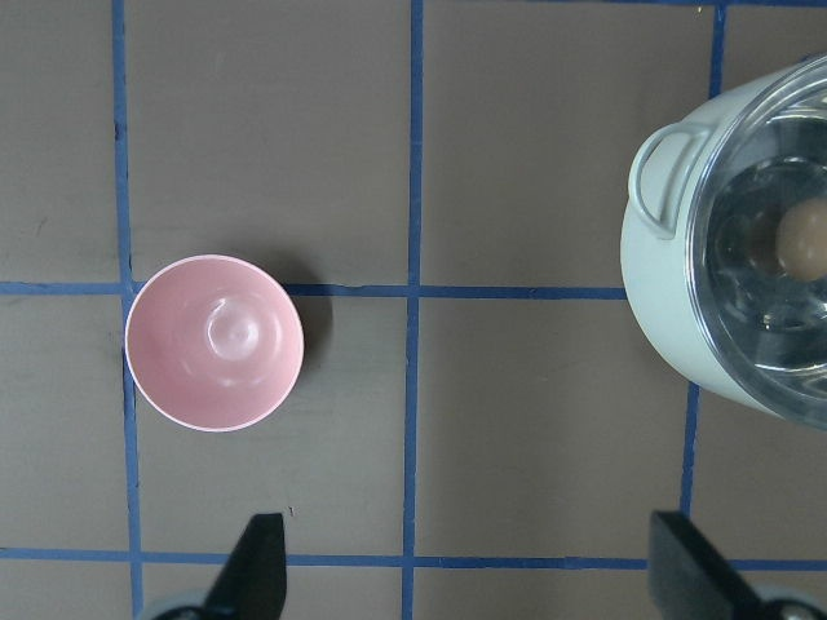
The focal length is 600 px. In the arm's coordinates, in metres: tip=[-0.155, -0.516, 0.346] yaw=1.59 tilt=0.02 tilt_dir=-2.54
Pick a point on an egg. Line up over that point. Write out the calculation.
Egg: pixel (803, 226)
Going straight down, the gripper lands at: (435, 342)
Gap right in the image ≈ 0.264 m
Gap up in the image ≈ 0.093 m
Image right, in the arm's axes = (cos(yaw), sin(yaw)) = (cos(1.59), sin(1.59)) = (-0.019, 1.000)
Image up, in the arm's axes = (-sin(yaw), cos(yaw)) = (-1.000, -0.019)
Move = gap right × image right + gap up × image up = 0.264 × (-0.019, 1.000) + 0.093 × (-1.000, -0.019) = (-0.098, 0.262) m
New position = tip + move = (-0.155, -0.516) + (-0.098, 0.262) = (-0.253, -0.254) m
Distance to move = √((-0.098)² + 0.262²) = 0.280 m
Lined up to begin with (within 0.02 m)? 0.280 ≥ 0.02, so no
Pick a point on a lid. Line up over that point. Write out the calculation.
Lid: pixel (756, 239)
Going straight down, the gripper lands at: (435, 342)
Gap right in the image ≈ 0.246 m
Gap up in the image ≈ 0.084 m
Image right, in the arm's axes = (cos(yaw), sin(yaw)) = (cos(1.59), sin(1.59)) = (-0.019, 1.000)
Image up, in the arm's axes = (-sin(yaw), cos(yaw)) = (-1.000, -0.019)
Move = gap right × image right + gap up × image up = 0.246 × (-0.019, 1.000) + 0.084 × (-1.000, -0.019) = (-0.089, 0.244) m
New position = tip + move = (-0.155, -0.516) + (-0.089, 0.244) = (-0.244, -0.272) m
Distance to move = √((-0.089)² + 0.244²) = 0.260 m
Lined up to begin with (within 0.02 m)? 0.260 ≥ 0.02, so no
